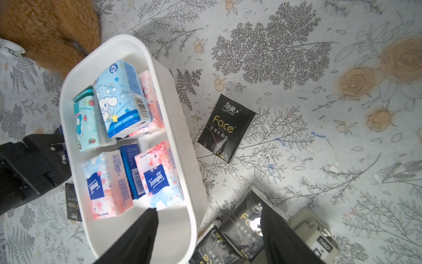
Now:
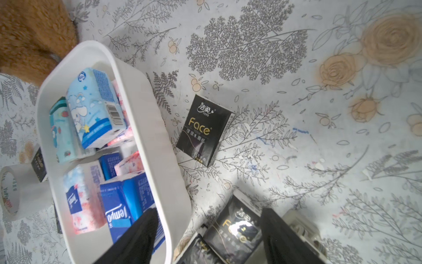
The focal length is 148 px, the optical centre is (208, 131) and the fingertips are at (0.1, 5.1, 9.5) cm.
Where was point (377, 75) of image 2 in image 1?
[393, 89]
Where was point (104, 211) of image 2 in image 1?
[124, 199]
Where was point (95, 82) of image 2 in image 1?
[125, 75]
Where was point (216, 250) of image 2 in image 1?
[231, 241]
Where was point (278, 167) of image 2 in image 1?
[294, 167]
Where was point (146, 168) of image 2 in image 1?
[177, 160]
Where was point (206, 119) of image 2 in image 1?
[230, 117]
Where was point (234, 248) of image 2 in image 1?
[250, 240]
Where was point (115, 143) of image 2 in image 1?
[136, 134]
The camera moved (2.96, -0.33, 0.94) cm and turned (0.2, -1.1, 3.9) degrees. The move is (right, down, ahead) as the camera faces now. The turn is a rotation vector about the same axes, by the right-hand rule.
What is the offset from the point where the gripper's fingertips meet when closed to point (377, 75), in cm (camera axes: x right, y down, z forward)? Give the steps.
In image 1: (393, 89)
Lens distortion: small
With the camera's turn undone = (393, 89) rotated by (-0.2, 1.1, -3.9) degrees = (397, 76)
Shift in x = 397 - 377 = 20 px
Pixels from centre = 397 - 208 = 189 px
Depth = (focal length * move right - pixels from centre * move ahead) / shift = (148 * 2.96 - 189 * 0.94) / 20 = (438.08 - 177.66) / 20 = 260.42 / 20 = 13.0 cm
Right of the camera ≈ 14.9 cm
Down from the camera ≈ -4.7 cm
Offset = (right, down, depth) - fingertips = (14.9, -4.7, 13.0) - (0.1, 5.1, 9.5) = (14.8, -9.8, 3.5) cm
Between the fingers? no
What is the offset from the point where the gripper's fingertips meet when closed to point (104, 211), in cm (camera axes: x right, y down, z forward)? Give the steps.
In image 1: (124, 199)
Lens distortion: small
With the camera's turn undone = (124, 199) rotated by (-0.2, 1.1, -3.9) degrees = (132, 204)
Shift in x = 132 - 104 = 28 px
Pixels from centre = 132 - 208 = -76 px
Depth = (focal length * move right - pixels from centre * move ahead) / shift = (148 * 2.96 - (-76) * 0.94) / 28 = (438.08 - (-71.44)) / 28 = 509.52 / 28 = 18.2 cm
Right of the camera ≈ -12.9 cm
Down from the camera ≈ 9.1 cm
Offset = (right, down, depth) - fingertips = (-12.9, 9.1, 18.2) - (0.1, 5.1, 9.5) = (-13.0, 4.0, 8.7) cm
Between the fingers? no
